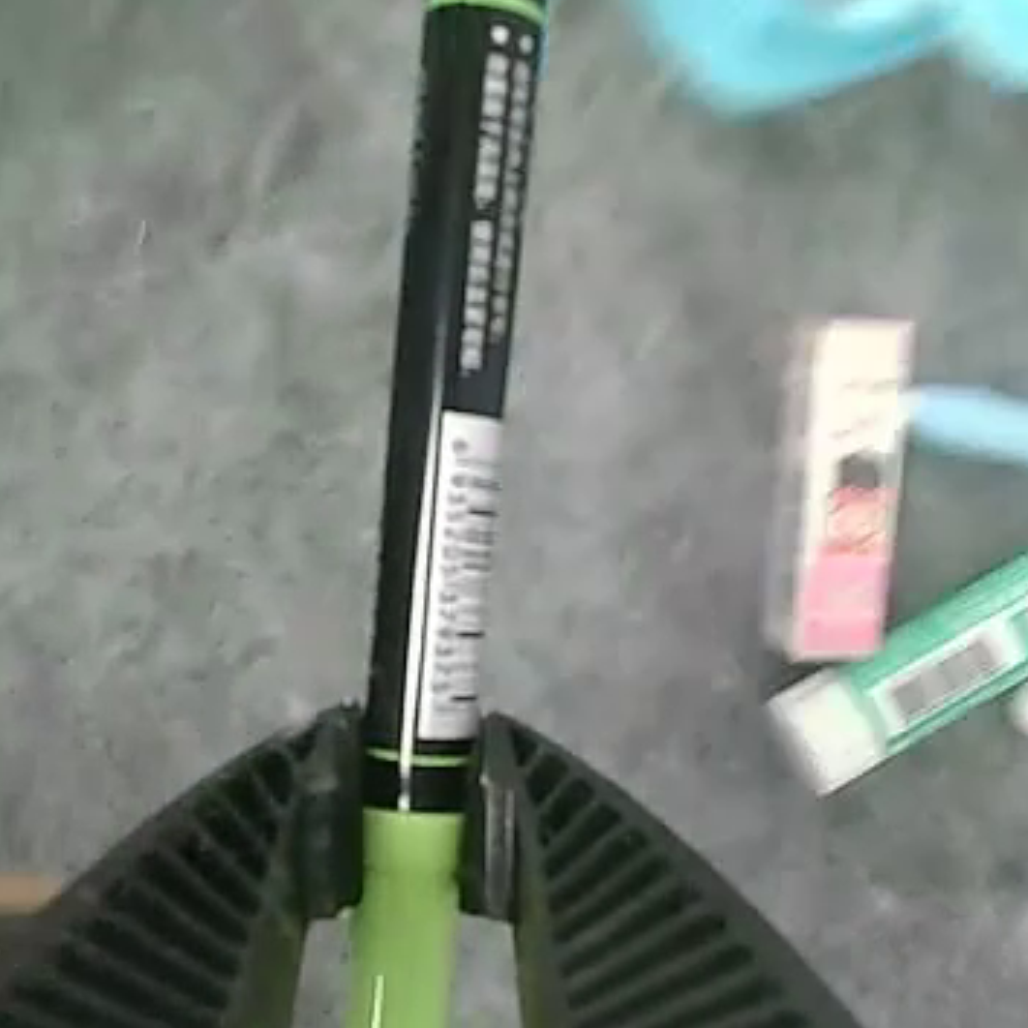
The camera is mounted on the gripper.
Looking at this picture, how long is the pink eraser at <843, 492>? (Unit: cm) 6.0
What's the range from the camera to the pink eraser at <843, 492>? (Unit: cm) 22.5
The pink eraser at <843, 492> is how far from the black-and-green marker at <457, 431>? (Unit: cm) 12.0
i wonder if the pink eraser at <843, 492> is wider than 1 centimetre Yes.
How far away does the black-and-green marker at <457, 431> sit from the point where this was shot? (Unit: cm) 12.3
